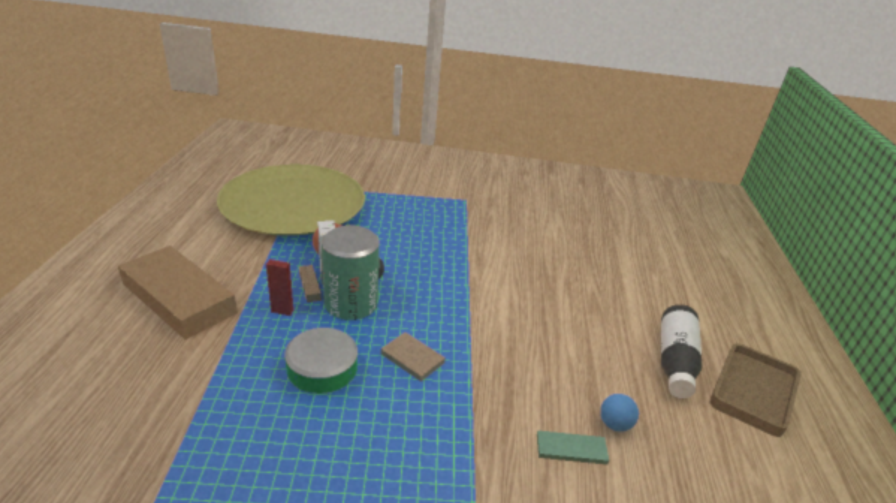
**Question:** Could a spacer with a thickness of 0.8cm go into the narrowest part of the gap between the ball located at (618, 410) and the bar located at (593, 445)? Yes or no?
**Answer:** yes

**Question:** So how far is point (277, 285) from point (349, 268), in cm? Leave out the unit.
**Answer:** 10.2

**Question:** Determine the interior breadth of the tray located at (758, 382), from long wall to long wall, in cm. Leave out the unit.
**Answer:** 7.7

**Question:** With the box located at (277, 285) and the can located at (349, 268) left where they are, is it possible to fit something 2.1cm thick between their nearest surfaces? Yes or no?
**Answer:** yes

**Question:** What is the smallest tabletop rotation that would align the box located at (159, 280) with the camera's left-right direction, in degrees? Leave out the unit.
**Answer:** 40

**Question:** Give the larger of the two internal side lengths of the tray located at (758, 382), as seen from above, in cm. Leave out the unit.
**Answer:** 11.9

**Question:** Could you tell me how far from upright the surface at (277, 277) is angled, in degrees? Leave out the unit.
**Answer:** 0

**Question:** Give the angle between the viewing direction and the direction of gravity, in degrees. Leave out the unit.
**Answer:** 57

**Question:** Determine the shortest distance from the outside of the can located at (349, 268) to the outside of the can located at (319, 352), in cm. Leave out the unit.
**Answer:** 5.1

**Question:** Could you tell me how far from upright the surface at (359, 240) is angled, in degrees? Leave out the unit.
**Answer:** 90

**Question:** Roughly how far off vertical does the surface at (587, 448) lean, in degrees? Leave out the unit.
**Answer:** 90

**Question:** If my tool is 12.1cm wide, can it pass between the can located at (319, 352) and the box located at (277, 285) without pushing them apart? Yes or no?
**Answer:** no

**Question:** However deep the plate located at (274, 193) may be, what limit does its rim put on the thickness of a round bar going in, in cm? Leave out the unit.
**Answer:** 24.0

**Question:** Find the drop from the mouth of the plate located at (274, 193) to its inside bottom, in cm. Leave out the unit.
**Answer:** 1.5

